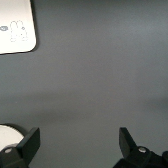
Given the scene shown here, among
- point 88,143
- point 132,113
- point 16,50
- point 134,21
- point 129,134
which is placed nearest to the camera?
point 129,134

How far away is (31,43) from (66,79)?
0.167 meters

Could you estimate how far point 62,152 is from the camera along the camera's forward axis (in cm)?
54.3

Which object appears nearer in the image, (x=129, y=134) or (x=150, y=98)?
(x=129, y=134)

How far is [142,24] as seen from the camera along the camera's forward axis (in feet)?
1.403

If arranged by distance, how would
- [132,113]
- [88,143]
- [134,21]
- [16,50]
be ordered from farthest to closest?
[88,143]
[132,113]
[16,50]
[134,21]

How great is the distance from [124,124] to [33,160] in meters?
0.396

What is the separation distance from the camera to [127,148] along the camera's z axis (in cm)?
11.5

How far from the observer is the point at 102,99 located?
487mm

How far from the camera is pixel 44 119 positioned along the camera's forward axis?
1.686ft

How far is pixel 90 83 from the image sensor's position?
0.477 metres

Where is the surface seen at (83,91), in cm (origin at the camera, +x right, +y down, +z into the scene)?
(-0.1, 2.7, 48.4)

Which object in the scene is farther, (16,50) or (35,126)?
(35,126)

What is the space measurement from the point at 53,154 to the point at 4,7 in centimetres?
55.4

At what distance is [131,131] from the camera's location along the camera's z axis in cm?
51.1

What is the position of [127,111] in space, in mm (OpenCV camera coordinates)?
(160, 102, 494)

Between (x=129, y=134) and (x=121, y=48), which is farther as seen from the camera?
(x=121, y=48)

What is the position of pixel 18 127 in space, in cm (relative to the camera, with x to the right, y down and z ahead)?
(-25.3, 16.8, 52.5)

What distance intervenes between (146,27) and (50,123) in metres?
0.472

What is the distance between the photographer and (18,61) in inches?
18.48

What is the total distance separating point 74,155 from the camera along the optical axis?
1.783ft

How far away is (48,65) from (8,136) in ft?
1.083

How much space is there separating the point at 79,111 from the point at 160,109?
11.71 inches
